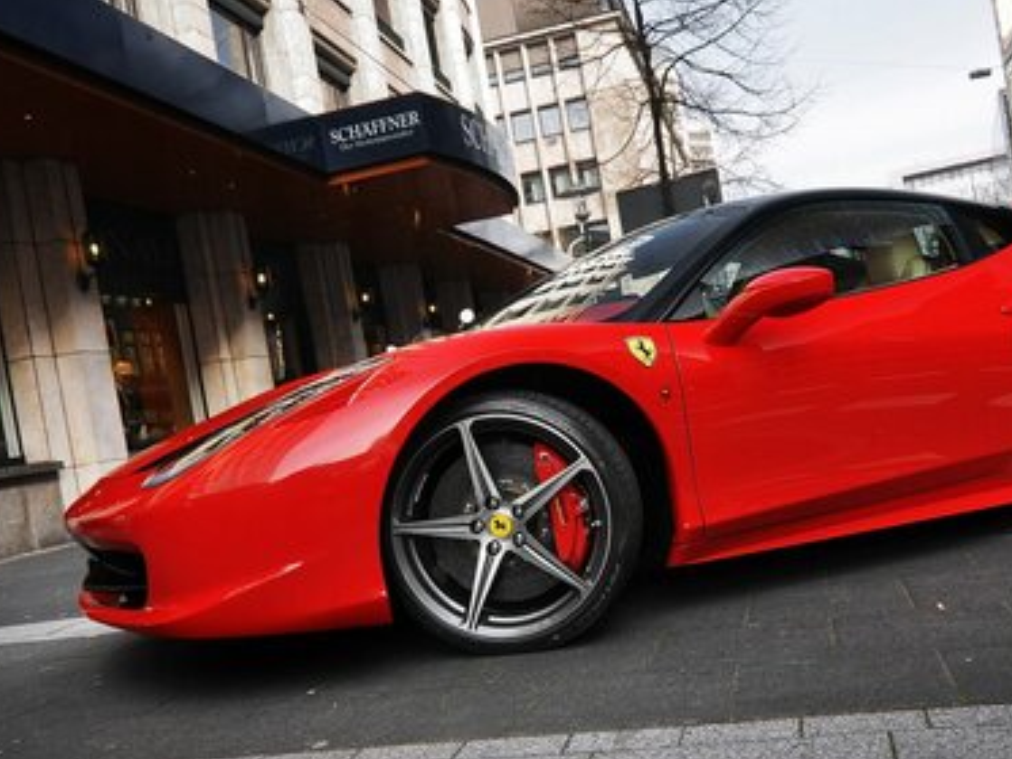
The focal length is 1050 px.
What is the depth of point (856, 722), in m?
2.12
